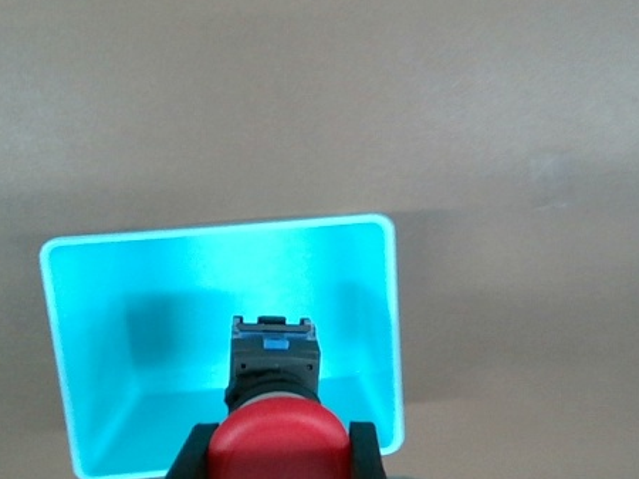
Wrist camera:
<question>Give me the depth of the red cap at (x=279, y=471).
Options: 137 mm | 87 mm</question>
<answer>137 mm</answer>
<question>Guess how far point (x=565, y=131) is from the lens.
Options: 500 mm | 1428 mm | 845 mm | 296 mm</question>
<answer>296 mm</answer>
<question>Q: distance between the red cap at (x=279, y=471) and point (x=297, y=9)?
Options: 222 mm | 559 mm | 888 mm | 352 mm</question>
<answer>222 mm</answer>
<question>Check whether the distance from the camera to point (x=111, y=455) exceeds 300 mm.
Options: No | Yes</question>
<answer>No</answer>
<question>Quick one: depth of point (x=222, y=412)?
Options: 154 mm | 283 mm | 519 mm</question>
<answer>283 mm</answer>
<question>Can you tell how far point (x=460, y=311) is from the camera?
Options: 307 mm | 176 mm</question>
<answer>307 mm</answer>
